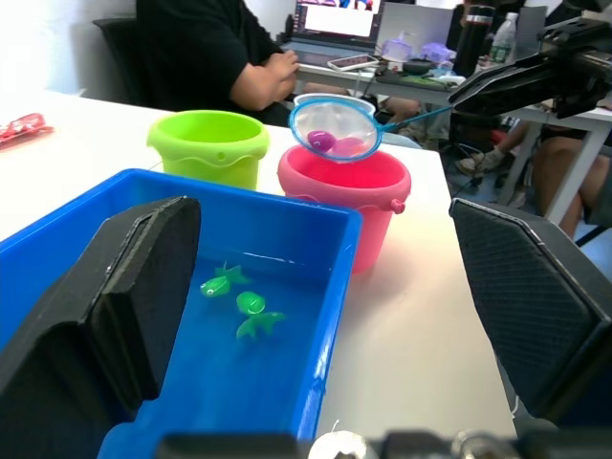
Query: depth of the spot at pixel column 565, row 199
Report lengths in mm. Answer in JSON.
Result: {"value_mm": 1099}
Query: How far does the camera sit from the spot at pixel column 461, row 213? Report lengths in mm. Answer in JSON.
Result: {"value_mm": 95}
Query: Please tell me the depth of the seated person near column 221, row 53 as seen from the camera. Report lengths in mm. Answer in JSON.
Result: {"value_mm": 907}
